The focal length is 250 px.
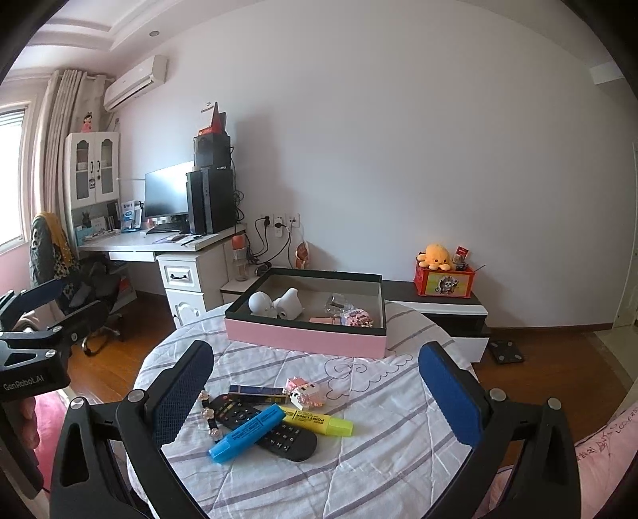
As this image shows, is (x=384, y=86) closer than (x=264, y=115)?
Yes

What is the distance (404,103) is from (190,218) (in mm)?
1389

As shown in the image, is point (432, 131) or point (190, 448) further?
point (432, 131)

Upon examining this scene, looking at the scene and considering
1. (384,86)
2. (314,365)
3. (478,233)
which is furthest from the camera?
(478,233)

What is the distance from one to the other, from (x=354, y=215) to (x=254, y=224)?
631 mm

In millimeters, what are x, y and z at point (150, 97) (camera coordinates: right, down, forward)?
(-1408, -1516, 1351)

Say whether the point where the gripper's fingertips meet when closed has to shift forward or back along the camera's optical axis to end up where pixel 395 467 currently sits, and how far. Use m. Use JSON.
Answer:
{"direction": "forward", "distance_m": 0.058}

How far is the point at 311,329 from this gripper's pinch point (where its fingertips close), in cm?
25.6

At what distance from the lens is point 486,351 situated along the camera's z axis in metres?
1.288

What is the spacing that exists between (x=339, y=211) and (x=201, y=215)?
78.4 centimetres

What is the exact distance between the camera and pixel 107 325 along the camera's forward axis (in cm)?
148.5

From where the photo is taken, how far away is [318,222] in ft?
4.733

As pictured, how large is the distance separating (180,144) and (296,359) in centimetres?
180.8

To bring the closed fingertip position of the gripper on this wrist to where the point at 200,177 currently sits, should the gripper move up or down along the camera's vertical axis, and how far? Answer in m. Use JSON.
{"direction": "up", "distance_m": 0.550}

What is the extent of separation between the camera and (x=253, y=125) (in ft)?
4.320

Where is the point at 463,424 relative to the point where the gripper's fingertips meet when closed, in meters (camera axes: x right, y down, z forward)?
(0.050, 0.015, -0.069)

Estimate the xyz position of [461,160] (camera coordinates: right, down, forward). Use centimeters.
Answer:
(85.6, -65.5, 113.5)

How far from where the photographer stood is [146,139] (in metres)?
1.484

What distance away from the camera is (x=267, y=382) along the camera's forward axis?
1.067 feet

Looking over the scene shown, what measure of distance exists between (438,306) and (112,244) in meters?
2.101

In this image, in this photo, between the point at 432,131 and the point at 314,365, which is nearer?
the point at 314,365

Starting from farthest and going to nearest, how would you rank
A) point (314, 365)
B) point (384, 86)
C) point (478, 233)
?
1. point (478, 233)
2. point (384, 86)
3. point (314, 365)

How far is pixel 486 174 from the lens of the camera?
111.8 cm

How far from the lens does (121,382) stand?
1.023m

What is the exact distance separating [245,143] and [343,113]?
24.95 inches

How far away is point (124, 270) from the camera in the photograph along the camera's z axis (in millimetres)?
1881

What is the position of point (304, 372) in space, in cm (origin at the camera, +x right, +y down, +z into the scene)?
(-1.4, 14.8, 34.7)
